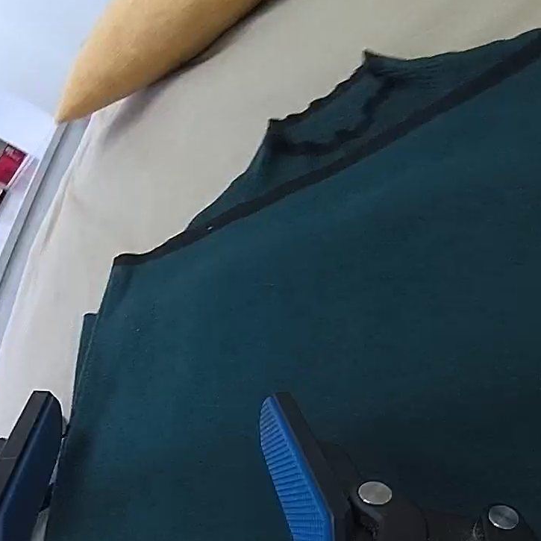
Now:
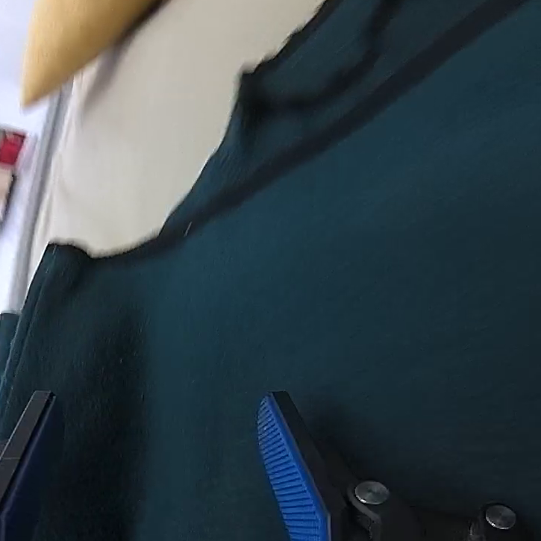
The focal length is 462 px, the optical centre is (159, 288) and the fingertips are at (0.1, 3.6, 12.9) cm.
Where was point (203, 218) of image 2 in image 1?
[222, 222]
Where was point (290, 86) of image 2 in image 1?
[307, 134]
